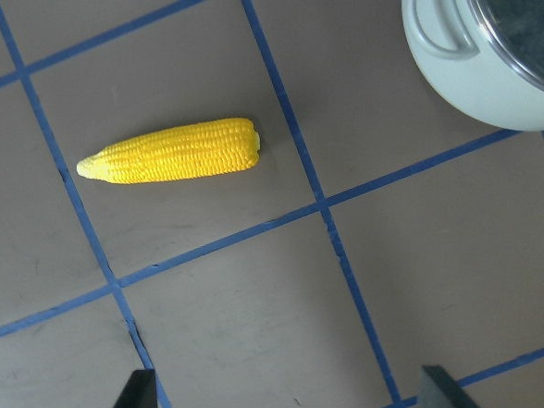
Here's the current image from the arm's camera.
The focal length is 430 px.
Operator: The distance from the gripper fingertips to the corn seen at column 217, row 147 is what? (Unit: mm) No need to be exact. Spell it out.
Robot: Two hundred seventy-one millimetres.
Operator: Determine the axial distance between the fingertips and the lid. (Unit: mm) No need to be exact. Spell it out.
Robot: One hundred fifty-five millimetres.
Operator: Please state the horizontal and vertical adjustment that aligns the gripper's axis with the lid. (Unit: mm) No need to be exact. Spell it out.
Robot: One hundred seventy-five millimetres to the right, one hundred sixty-three millimetres up.
